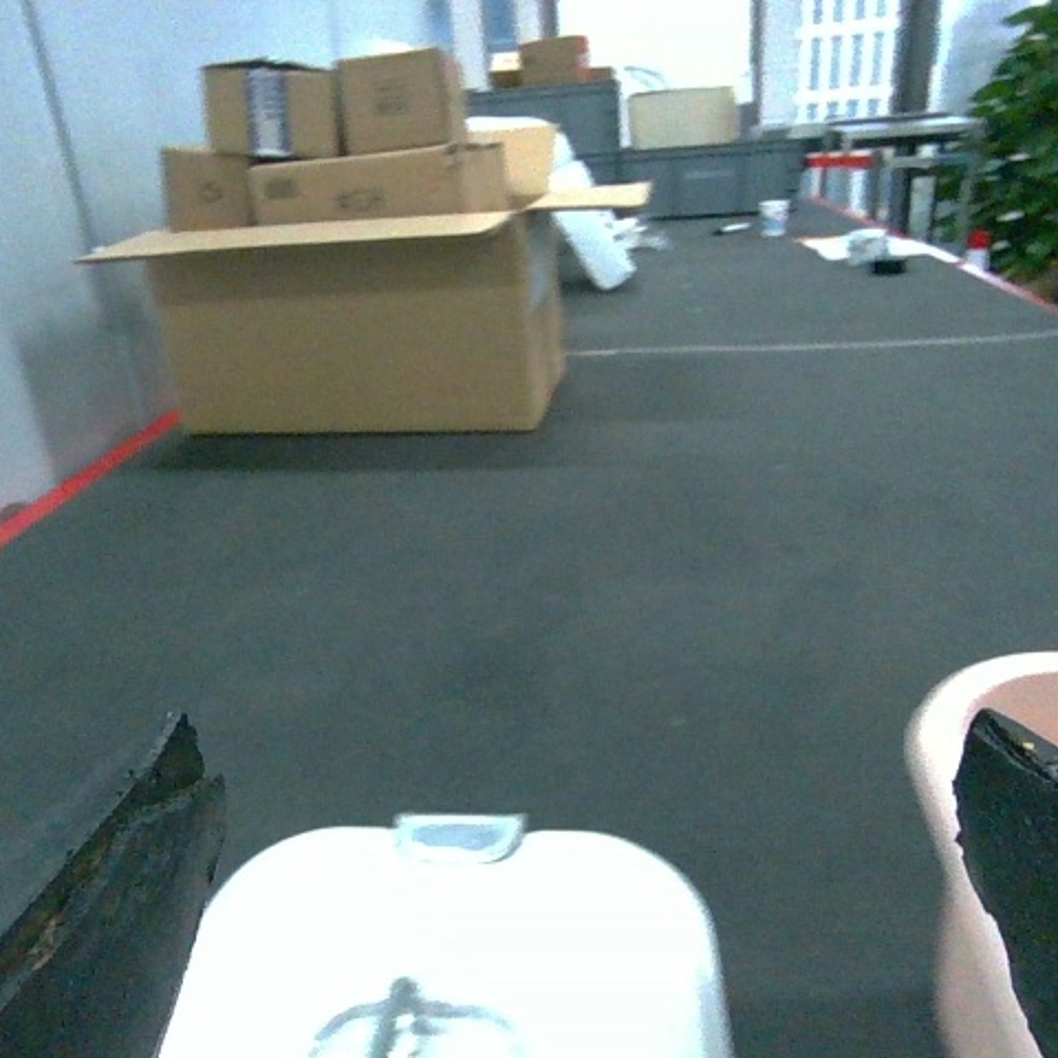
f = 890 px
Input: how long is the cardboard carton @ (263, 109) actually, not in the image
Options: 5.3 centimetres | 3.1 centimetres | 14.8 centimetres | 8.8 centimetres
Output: 14.8 centimetres
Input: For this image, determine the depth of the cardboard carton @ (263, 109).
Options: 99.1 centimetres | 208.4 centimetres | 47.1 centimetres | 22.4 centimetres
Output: 99.1 centimetres
